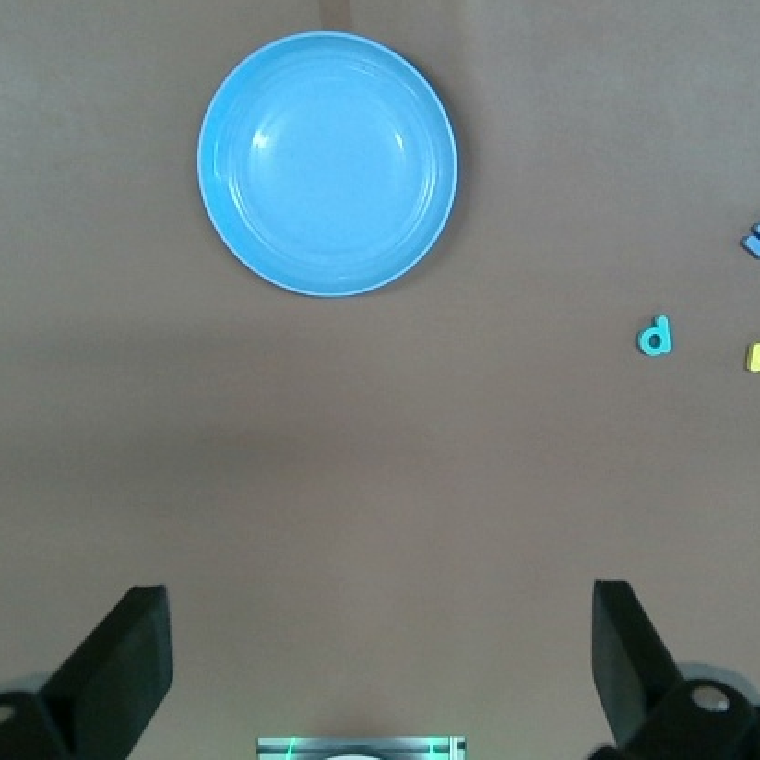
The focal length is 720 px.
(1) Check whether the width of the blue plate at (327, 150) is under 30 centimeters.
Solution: Yes.
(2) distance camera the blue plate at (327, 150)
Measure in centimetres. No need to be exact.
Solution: 56 centimeters.
